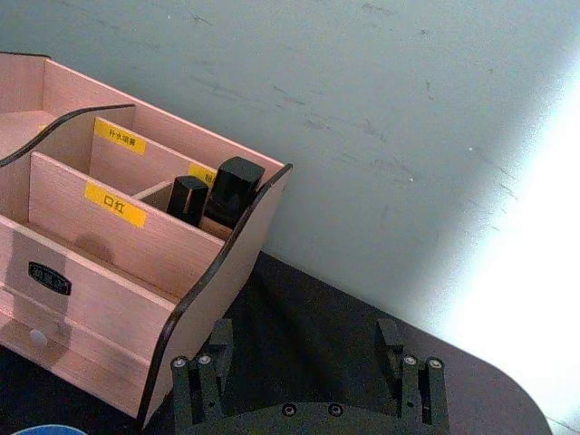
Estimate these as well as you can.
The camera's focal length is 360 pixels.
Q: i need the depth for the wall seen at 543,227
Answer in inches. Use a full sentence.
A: In this image, the depth of the wall seen at 543,227 is roughly 14.2 in.
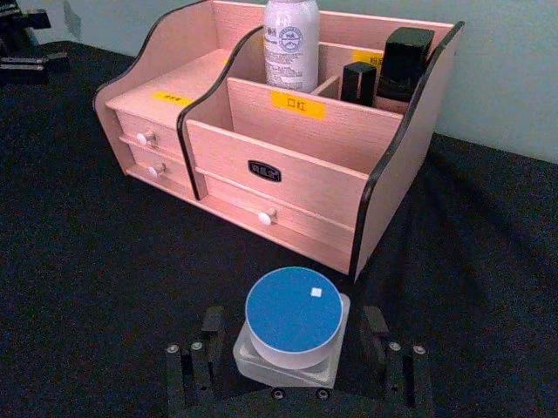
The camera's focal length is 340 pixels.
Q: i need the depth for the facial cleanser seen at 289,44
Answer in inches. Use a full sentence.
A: In this image, the depth of the facial cleanser seen at 289,44 is roughly 10.4 in.
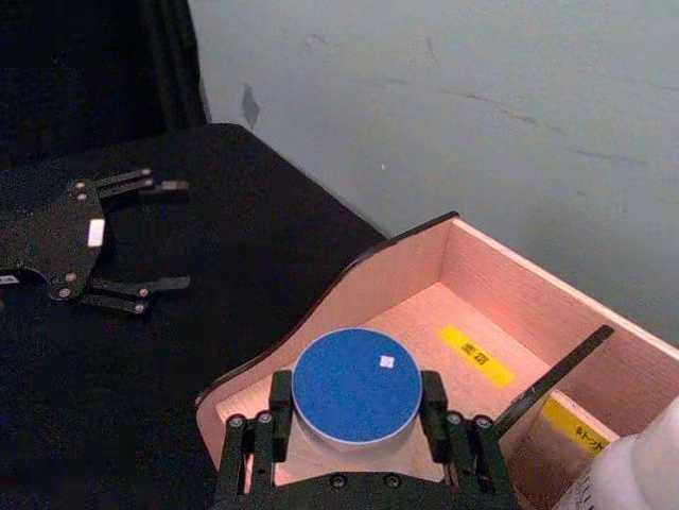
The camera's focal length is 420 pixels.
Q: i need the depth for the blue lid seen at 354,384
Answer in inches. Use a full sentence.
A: In this image, the depth of the blue lid seen at 354,384 is roughly 5.9 in.
